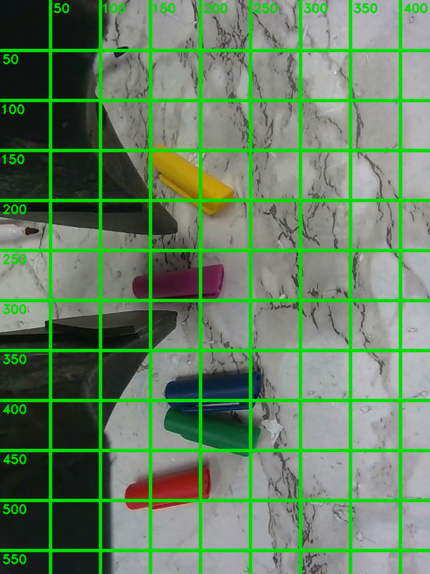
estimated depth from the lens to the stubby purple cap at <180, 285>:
154 mm
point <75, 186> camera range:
75 mm
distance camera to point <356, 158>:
141 mm
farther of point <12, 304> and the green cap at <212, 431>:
point <12, 304>
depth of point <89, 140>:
57 mm
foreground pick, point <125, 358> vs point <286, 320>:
point <125, 358>
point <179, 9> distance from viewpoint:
162 mm
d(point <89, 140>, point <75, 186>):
20 mm
